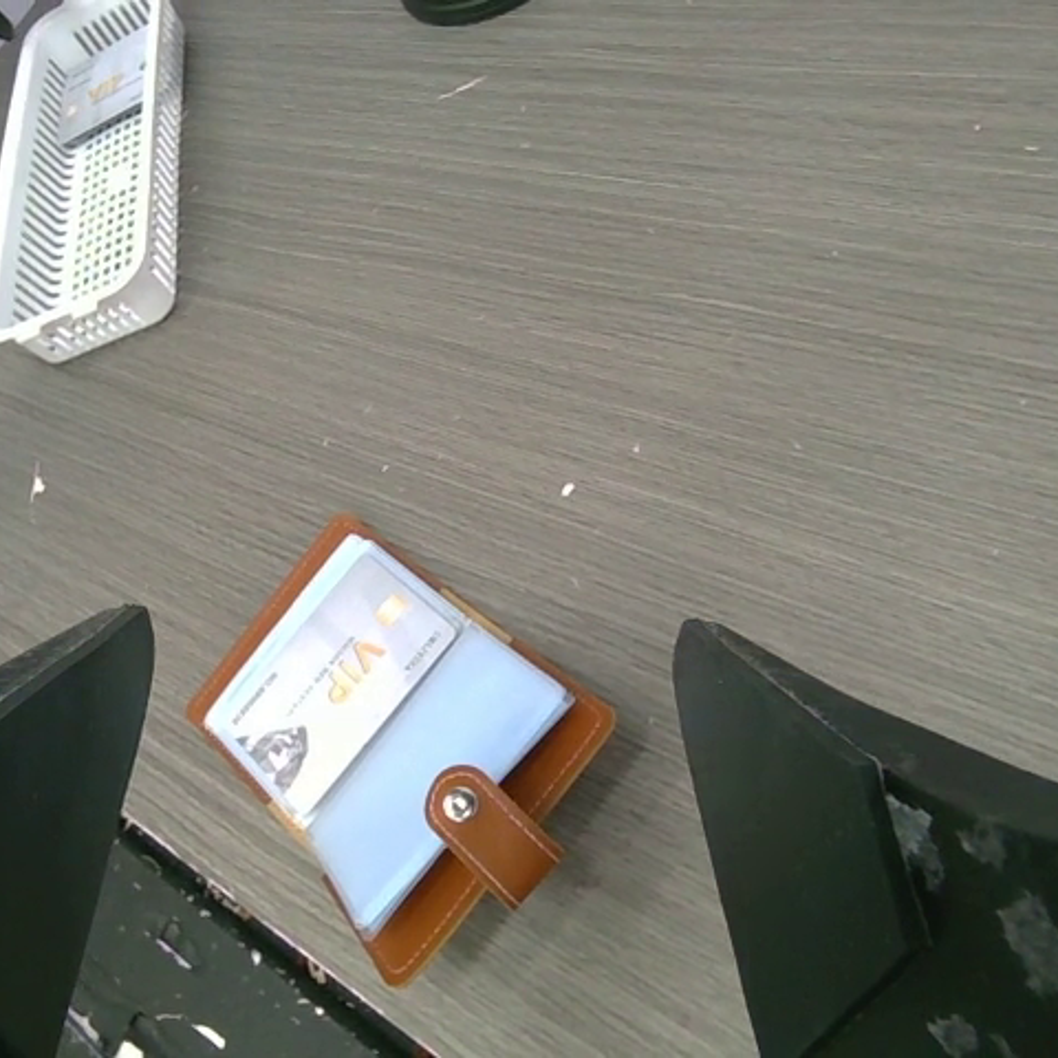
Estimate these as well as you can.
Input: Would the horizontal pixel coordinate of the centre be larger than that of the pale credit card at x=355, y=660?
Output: yes
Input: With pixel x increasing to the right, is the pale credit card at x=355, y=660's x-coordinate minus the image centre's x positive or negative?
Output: negative
